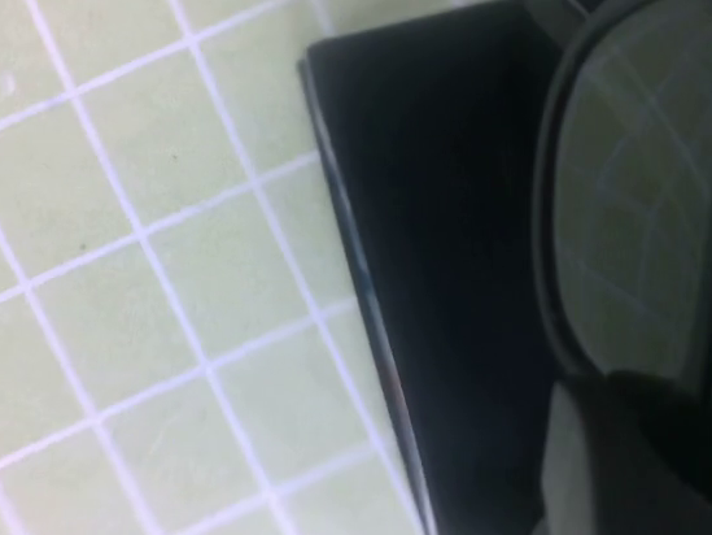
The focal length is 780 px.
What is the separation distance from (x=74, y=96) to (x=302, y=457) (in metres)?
0.138

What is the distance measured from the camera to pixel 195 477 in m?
0.259

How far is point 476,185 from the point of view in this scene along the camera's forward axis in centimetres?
22.5

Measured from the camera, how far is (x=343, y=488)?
0.869ft

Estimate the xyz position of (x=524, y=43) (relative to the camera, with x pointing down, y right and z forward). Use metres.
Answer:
(-0.062, 0.047, 0.223)

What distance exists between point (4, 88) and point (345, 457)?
0.529ft

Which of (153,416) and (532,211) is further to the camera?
(153,416)

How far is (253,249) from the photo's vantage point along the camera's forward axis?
9.99 inches

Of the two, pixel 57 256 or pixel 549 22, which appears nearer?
pixel 549 22

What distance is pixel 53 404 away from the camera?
0.254 m

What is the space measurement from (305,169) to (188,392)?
8.2 centimetres

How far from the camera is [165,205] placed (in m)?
0.252

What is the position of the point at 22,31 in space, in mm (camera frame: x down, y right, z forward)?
(-73, -104, 249)

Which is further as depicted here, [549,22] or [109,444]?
[109,444]

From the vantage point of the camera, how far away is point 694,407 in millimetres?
111

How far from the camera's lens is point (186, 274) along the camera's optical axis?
25.3cm

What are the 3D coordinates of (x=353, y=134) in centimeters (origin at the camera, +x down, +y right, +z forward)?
(-3.7, -0.1, 22.2)

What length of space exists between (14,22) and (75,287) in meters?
0.084

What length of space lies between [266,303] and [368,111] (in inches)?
2.86

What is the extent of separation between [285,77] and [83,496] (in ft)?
0.497

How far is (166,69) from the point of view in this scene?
0.821ft
